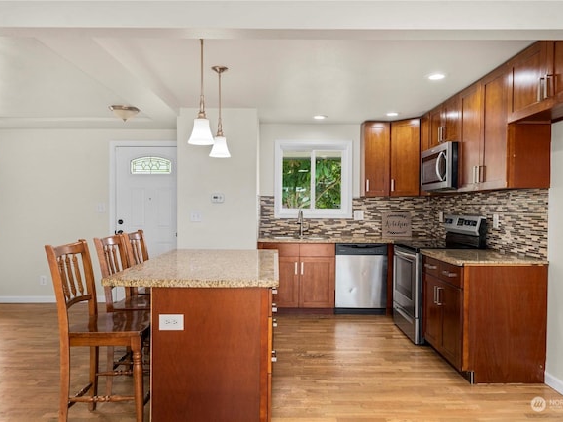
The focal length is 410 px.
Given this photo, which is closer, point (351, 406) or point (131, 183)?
point (351, 406)

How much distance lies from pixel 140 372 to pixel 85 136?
12.6ft

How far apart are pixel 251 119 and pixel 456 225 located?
2267 mm

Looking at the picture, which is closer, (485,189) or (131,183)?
(485,189)

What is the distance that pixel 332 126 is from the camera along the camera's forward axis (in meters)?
5.00

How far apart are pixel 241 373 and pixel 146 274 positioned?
2.25ft

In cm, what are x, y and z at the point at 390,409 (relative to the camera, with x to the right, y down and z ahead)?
(65, 118, 244)

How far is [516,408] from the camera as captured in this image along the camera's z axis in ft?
8.04

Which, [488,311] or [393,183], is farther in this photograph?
[393,183]

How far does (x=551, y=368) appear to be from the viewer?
2.72 metres

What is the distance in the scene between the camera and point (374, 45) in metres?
2.46

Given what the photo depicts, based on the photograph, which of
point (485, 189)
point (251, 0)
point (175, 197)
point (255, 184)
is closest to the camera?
point (251, 0)

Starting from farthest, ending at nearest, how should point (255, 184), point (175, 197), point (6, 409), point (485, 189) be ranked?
point (175, 197), point (255, 184), point (485, 189), point (6, 409)

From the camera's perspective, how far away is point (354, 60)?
108 inches

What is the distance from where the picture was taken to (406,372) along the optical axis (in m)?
3.00

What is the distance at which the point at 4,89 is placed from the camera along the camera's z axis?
11.7 ft

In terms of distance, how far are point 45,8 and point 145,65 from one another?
0.99 metres

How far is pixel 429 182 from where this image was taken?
409 centimetres

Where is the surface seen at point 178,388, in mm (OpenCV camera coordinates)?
(-507, 878, 2034)

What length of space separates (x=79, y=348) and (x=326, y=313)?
97.3 inches

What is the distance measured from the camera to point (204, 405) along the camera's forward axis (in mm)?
2034

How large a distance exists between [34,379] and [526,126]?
3.80m

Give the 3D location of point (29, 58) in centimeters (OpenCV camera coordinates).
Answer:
(-173, -104, 284)
